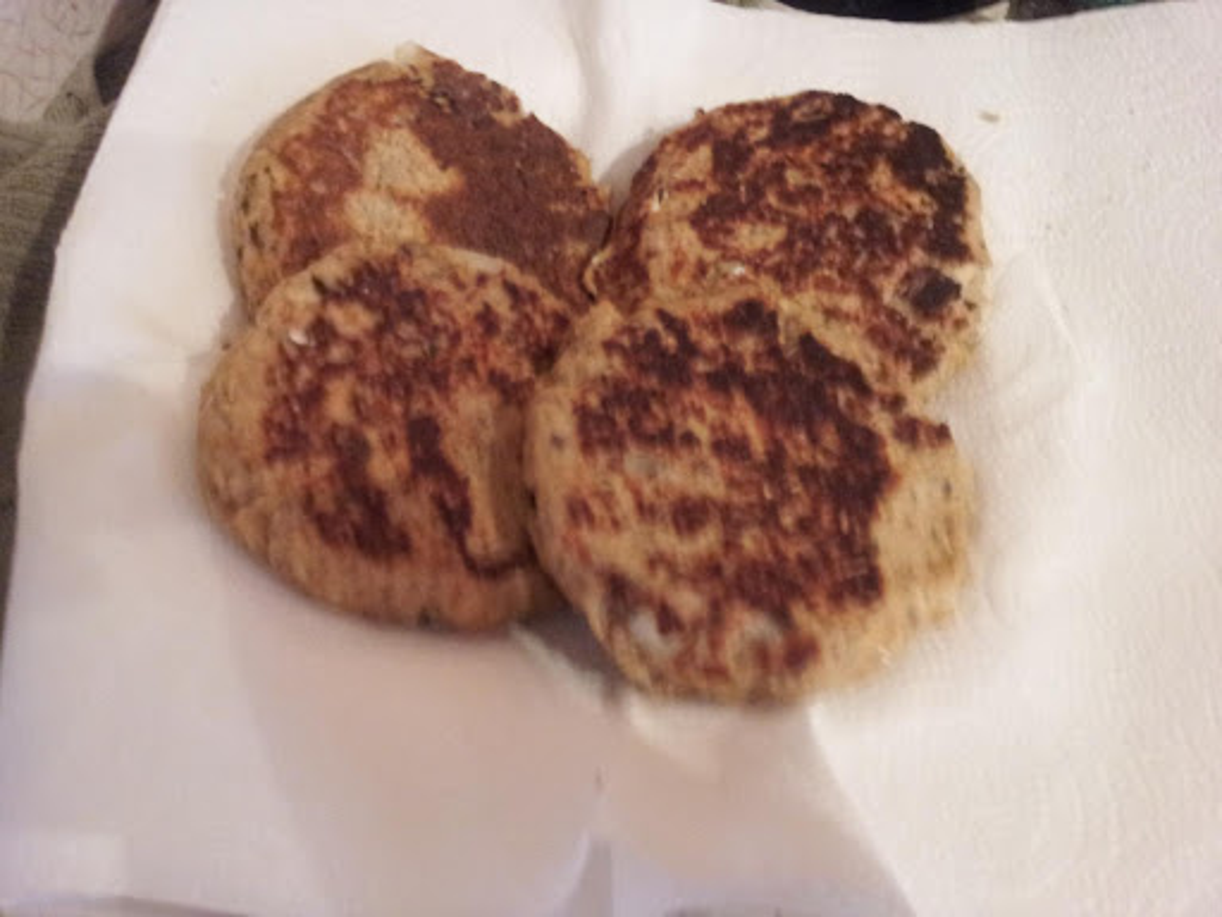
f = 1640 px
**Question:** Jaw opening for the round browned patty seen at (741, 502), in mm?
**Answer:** About 90 millimeters

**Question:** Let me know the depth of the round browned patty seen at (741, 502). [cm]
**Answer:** About 31.8 centimeters

